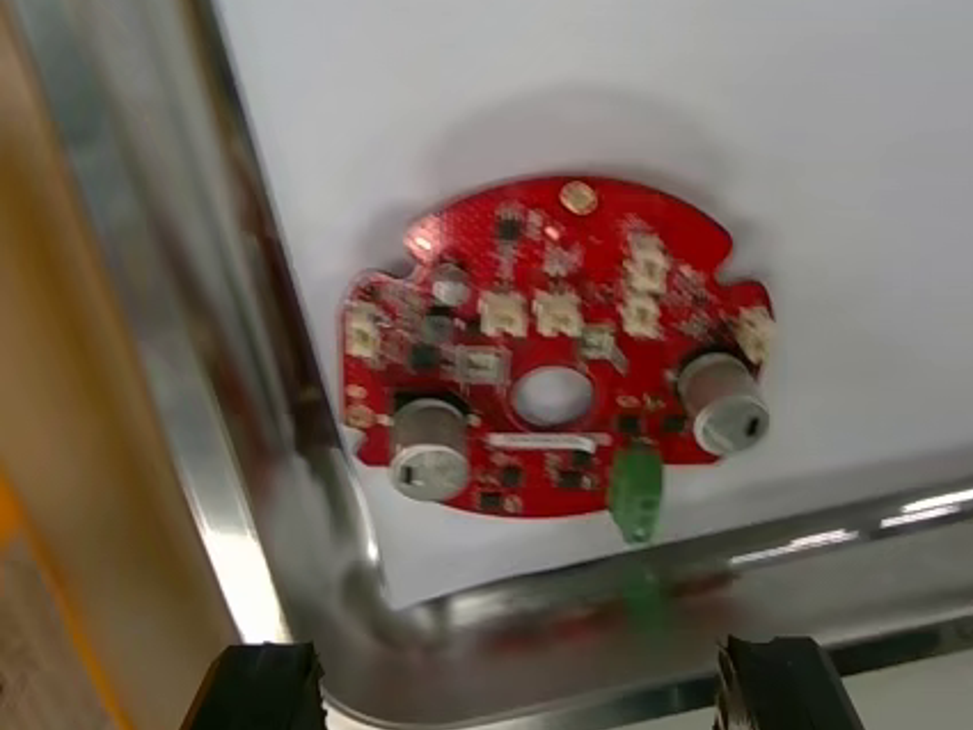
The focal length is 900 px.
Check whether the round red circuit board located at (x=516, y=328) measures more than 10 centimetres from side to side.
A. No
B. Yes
A.
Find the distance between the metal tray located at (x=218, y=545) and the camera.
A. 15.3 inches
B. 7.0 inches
B.
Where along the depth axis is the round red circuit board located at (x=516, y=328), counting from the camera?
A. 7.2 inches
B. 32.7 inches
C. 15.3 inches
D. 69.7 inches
A.
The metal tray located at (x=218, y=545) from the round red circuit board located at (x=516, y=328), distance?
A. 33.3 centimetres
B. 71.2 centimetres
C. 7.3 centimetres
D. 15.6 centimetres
C.
